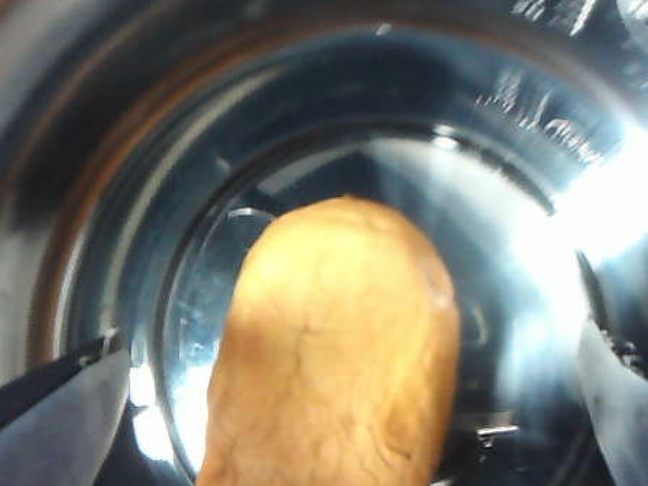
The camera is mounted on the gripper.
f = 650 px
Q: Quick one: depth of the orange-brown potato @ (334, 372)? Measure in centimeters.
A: Approximately 12.9 centimeters.
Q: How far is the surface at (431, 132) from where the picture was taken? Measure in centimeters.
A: The depth is 20.6 centimeters.
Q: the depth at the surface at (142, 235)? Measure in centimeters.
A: 19.8 centimeters.
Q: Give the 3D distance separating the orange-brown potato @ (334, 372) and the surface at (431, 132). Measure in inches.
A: About 4.1 inches, straight-line.
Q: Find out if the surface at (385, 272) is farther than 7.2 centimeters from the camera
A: Yes
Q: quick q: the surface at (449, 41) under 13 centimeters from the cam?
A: No
